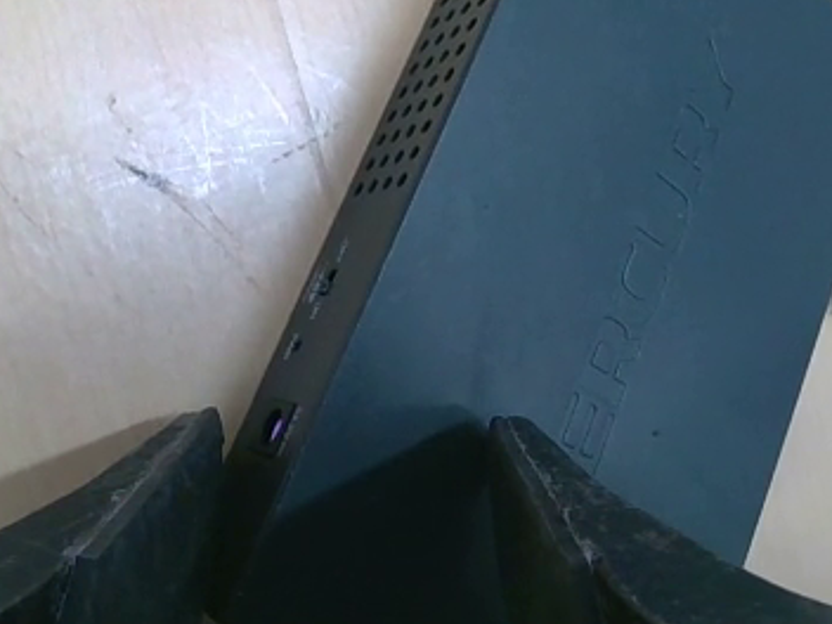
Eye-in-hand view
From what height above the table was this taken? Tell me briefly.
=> The lens's height over the table is 5.8 inches.
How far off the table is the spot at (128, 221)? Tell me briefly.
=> Measured up from the table, the spot at (128, 221) is at 0.0 inches.
